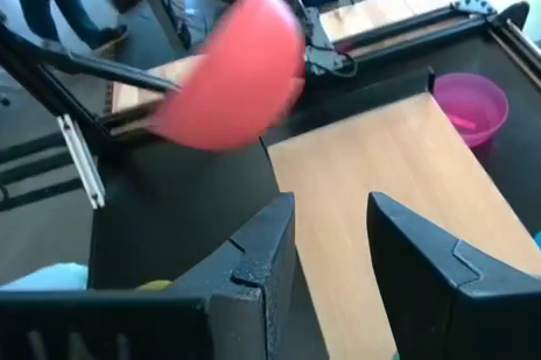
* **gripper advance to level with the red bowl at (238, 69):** 15 cm
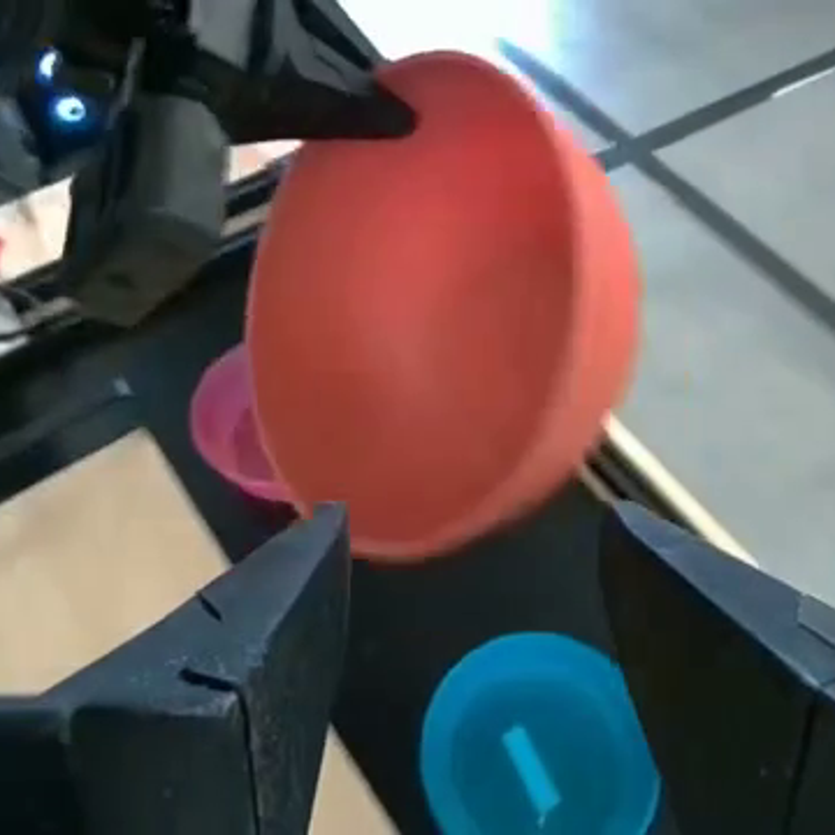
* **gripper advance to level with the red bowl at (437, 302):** 19 cm
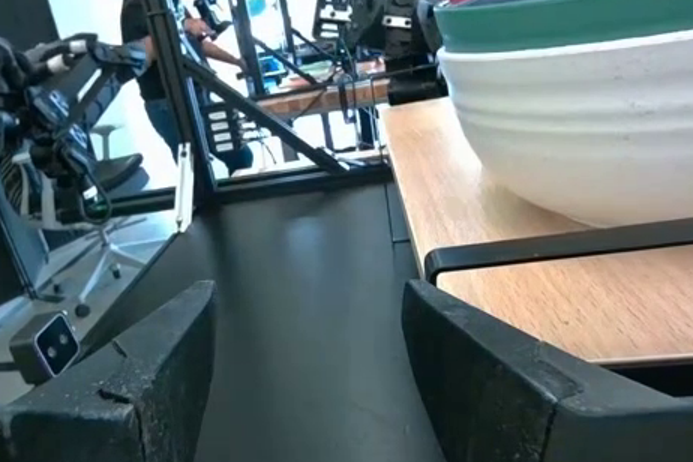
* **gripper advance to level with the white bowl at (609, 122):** 6 cm
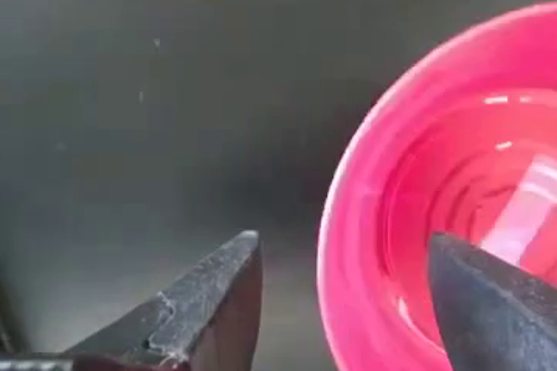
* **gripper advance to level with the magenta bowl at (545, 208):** 4 cm
